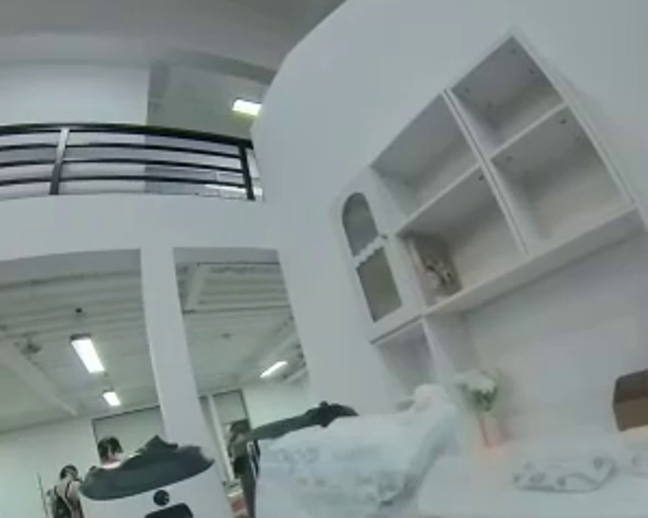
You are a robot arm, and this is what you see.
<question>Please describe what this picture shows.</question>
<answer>The picture shows a tilted view of a white indoor space with a wall-mounted shelving unit, a pale patterned cloth-like item in front of a surface with a vase of flowers, a black railing above, and people in the background beneath ceiling lights.</answer>
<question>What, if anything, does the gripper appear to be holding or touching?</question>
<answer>A pale, patterned, cloth-like item</answer>
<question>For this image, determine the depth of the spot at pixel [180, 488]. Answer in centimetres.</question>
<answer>approximately 90.0 cm</answer>
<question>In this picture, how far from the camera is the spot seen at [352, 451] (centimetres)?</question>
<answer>approximately 10.5 cm</answer>
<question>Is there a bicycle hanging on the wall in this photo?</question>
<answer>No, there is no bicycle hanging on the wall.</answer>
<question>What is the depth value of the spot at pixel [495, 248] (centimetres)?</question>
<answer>approximately 107.7 cm</answer>
